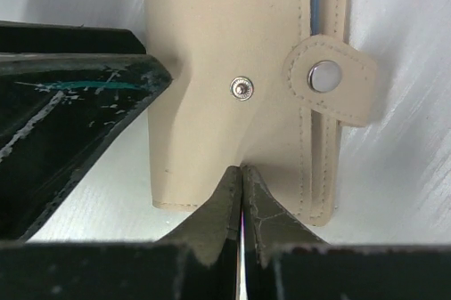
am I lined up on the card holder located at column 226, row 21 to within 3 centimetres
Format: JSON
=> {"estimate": false}
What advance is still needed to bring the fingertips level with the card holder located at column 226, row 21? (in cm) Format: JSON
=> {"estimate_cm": 3.5}
